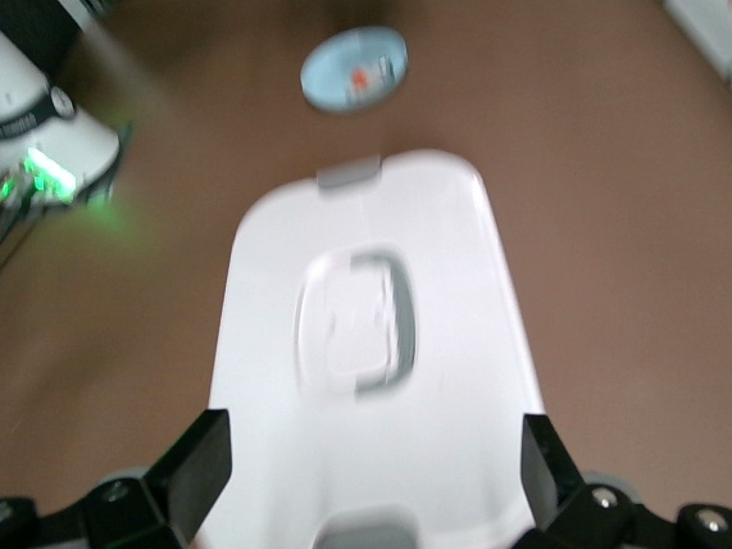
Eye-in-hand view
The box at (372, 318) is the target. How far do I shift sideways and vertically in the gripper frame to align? It's 18mm to the left and 22mm down in the gripper's frame.
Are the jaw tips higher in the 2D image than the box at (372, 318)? No.
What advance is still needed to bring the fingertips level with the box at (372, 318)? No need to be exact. Still 214mm.
